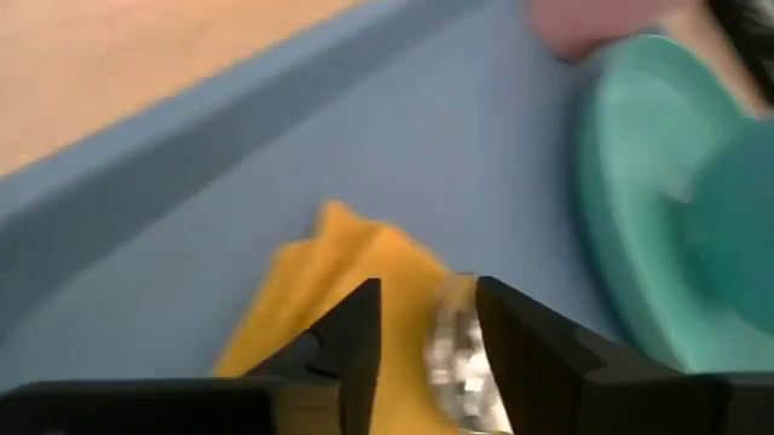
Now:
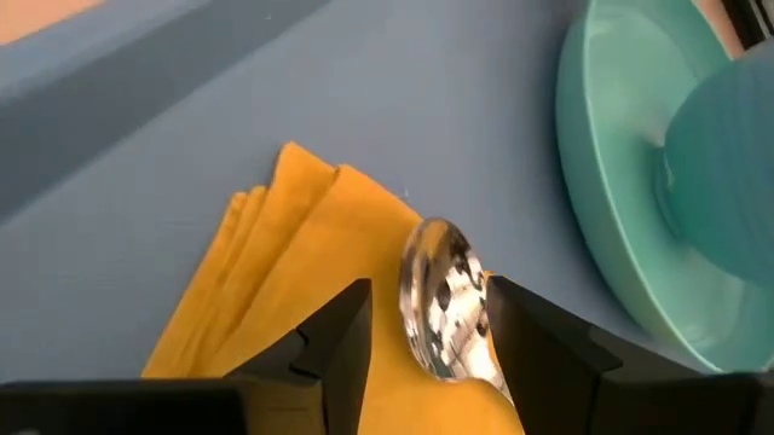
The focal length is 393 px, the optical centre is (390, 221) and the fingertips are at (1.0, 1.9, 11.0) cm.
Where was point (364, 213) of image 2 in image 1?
[397, 265]
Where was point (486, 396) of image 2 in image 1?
out of view
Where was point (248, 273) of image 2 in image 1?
[288, 318]
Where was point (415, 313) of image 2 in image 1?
[444, 365]
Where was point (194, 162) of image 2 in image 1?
[246, 215]
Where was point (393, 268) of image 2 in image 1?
[423, 319]
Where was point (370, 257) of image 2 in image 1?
[401, 308]
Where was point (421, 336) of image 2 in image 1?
[446, 387]
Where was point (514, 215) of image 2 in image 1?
[541, 273]
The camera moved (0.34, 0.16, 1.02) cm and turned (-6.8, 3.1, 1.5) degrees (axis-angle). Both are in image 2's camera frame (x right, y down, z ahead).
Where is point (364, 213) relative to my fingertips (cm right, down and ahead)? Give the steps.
Match in image 1: (397, 265)
Lens distortion: small
Without the rotation = (397, 265) rotated by (6.8, -3.1, -1.5) degrees = (376, 218)
Parallax in x = 376 - 364 = 12 px
Pixels from centre = 376 - 390 = -14 px
Depth = (focal length * move right - pixels from centre * move ahead) / parallax = (393 * 0.34 - (-14) * 1.02) / 12 = (133.62 - (-14.28)) / 12 = 147.9 / 12 = 12.3 cm
Right of the camera = (x - centre x) * depth / focal length = (364 - 390) * 12.3 / 393 = -0.8 cm
Down from the camera = (y - centre y) * depth / focal length = (213 - 221) * 12.3 / 393 = -0.3 cm
Offset = (right, down, depth) - fingertips = (-0.8, -0.3, 12.3) - (1.0, 1.9, 11.0) = (-1.8, -2.2, 1.3) cm
If I closed now, would that point be between the fingertips? no
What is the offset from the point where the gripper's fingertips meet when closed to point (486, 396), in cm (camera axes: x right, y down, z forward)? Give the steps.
Match in image 1: out of view, so can't triangulate
Estimated depth ≈ 14.2 cm
Right of the camera = (x - centre x) * depth / focal length = (486 - 390) * 14.2 / 393 = 3.5 cm
Down from the camera = (y - centre y) * depth / focal length = (396 - 221) * 14.2 / 393 = 6.3 cm
Offset = (right, down, depth) - fingertips = (3.5, 6.3, 14.2) - (1.0, 1.9, 11.0) = (2.5, 4.4, 3.2) cm
If I closed now, would that point be between the fingertips? no
